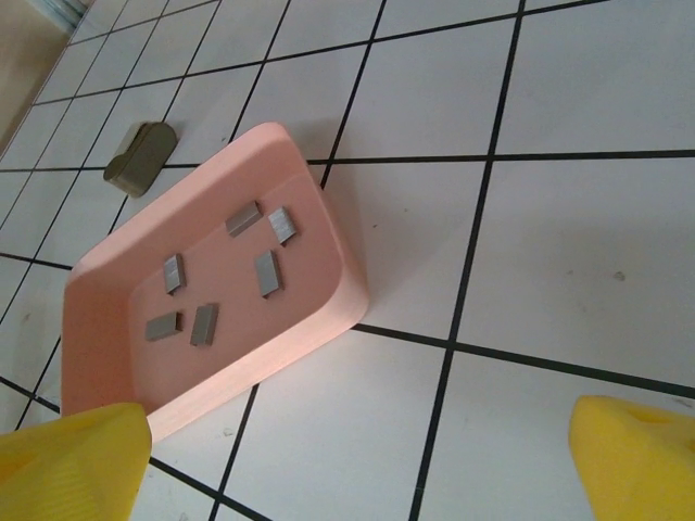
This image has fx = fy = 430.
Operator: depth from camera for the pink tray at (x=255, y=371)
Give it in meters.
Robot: Somewhere near 0.213 metres.
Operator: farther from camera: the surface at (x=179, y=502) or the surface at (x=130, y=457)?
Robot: The more distant is the surface at (x=179, y=502).
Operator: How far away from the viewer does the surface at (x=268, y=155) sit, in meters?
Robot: Roughly 0.260 metres from the viewpoint.
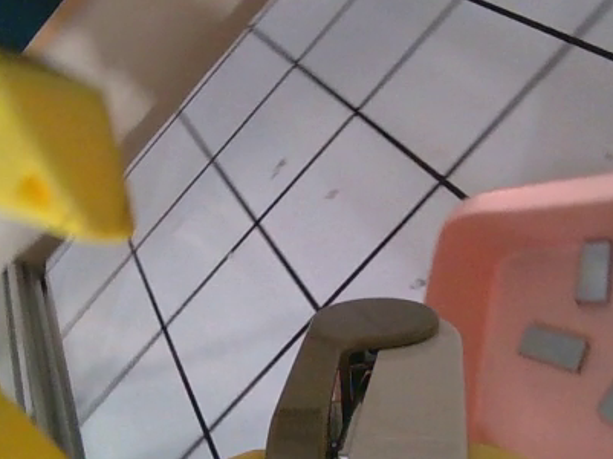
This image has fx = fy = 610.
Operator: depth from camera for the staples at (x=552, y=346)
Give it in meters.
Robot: Somewhere near 0.240 metres.
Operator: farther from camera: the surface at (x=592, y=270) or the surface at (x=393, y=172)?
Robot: The more distant is the surface at (x=393, y=172).
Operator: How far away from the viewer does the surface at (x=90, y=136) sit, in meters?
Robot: Roughly 0.125 metres from the viewpoint.
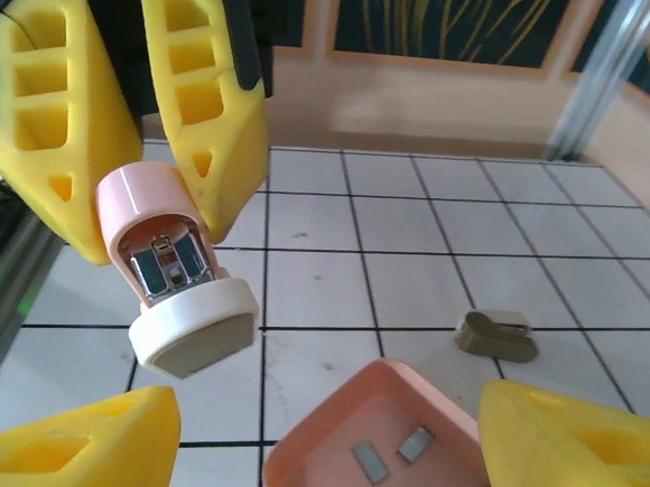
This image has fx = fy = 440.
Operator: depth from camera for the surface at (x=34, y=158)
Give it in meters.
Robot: Somewhere near 0.096 metres.
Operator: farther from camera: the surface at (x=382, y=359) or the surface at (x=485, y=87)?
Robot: The more distant is the surface at (x=485, y=87).
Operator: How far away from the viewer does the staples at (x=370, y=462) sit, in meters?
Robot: Roughly 0.303 metres from the viewpoint.
